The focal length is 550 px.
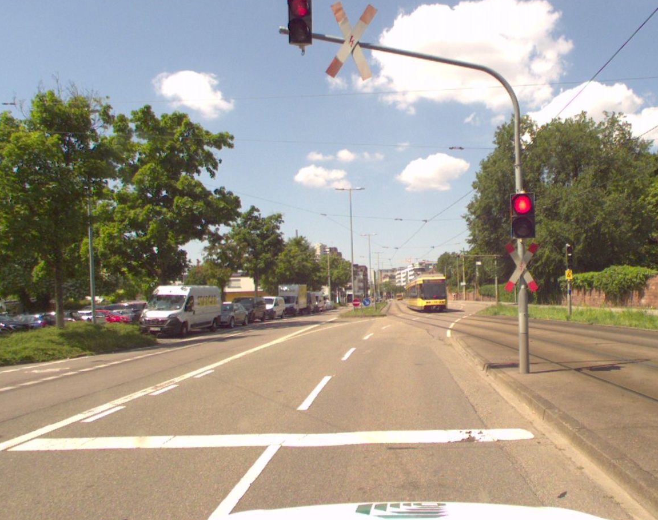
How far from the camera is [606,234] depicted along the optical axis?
44.4 m

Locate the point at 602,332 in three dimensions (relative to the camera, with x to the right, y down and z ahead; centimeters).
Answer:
(891, 230, 1688)

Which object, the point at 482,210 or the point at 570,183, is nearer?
the point at 570,183

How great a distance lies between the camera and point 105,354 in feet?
65.0

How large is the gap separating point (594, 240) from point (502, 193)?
30.4 ft

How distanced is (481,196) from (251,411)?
50.4 m

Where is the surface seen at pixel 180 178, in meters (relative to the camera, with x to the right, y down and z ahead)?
(-7.28, -3.99, 29.49)

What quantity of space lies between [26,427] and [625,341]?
13.2 m

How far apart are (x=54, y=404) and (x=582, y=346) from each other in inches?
437

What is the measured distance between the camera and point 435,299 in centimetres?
4552

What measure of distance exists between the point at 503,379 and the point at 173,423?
491 cm

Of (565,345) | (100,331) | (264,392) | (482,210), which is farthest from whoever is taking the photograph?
(482,210)

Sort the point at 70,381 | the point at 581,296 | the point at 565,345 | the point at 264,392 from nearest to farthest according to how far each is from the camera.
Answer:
1. the point at 264,392
2. the point at 70,381
3. the point at 565,345
4. the point at 581,296

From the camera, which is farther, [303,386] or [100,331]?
[100,331]

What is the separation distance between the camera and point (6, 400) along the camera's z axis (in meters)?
9.85

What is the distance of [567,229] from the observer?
4549 centimetres

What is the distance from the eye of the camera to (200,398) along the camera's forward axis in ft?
28.7

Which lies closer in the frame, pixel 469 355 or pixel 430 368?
pixel 430 368

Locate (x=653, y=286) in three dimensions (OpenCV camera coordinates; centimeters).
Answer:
(1818, 143, 2893)

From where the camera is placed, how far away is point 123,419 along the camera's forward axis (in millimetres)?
7368

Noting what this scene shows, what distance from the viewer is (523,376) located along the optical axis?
28.2 ft

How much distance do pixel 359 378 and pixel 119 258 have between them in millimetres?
26116

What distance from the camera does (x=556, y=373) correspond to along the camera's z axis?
8742mm
